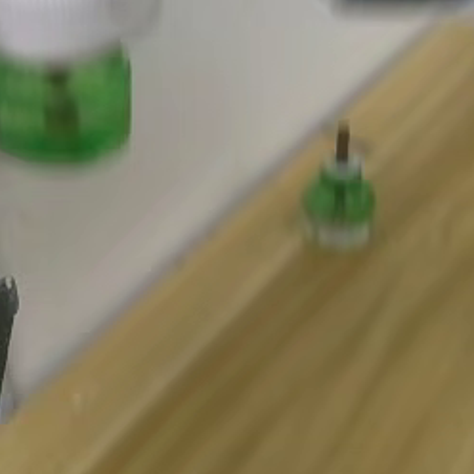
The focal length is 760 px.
Question: Please, the length of the small green bottle at (x=341, y=201)? Reply in plain English.
Answer: Based on the photo, the length of the small green bottle at (x=341, y=201) is estimated at 2.9 inches.

Question: Could you tell me whether the small green bottle at (x=341, y=201) would fit into a gap 3.4 inches wide?
Answer: Yep.

Question: How far from the camera would you say the small green bottle at (x=341, y=201) is? Reply in plain English.
Answer: Looking through the camera, the small green bottle at (x=341, y=201) is about 17.4 inches away.

